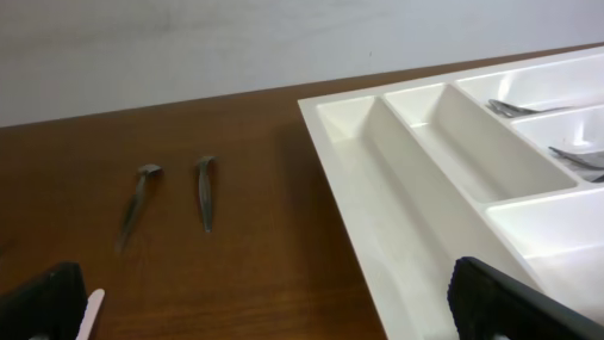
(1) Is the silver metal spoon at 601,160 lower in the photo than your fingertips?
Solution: No.
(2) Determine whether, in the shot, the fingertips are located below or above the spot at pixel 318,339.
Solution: In the shot, the fingertips are above the spot at pixel 318,339.
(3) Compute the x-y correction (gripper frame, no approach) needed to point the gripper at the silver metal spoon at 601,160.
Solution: The sideways and vertical offset from the gripper's axis to the silver metal spoon at 601,160 is 30.9 centimetres right and 10.0 centimetres down.
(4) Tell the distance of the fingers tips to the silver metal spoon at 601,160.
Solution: Distance from the claw tips to the silver metal spoon at 601,160 is estimated at 40.7 centimetres.
